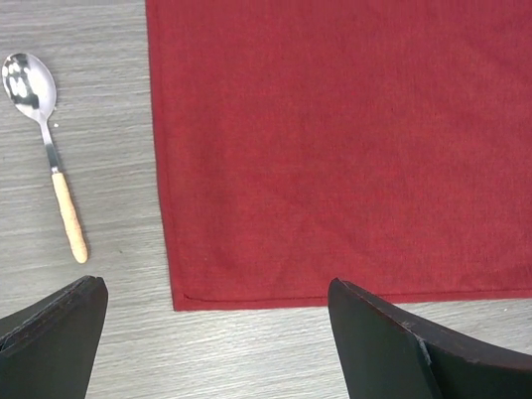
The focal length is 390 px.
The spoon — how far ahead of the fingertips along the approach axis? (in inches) 7.9 inches
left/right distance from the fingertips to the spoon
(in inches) 5.7 inches left
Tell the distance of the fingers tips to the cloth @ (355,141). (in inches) 9.9 inches
